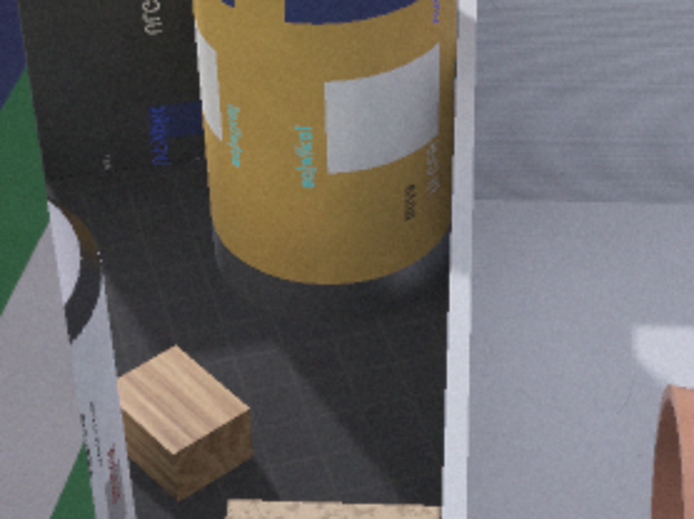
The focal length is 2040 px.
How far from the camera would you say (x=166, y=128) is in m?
0.62

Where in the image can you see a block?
(183,422)

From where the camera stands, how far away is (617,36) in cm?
56.5

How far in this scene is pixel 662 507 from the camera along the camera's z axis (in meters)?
0.48

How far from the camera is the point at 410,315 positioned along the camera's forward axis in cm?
57.3

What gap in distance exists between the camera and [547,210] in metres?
0.60
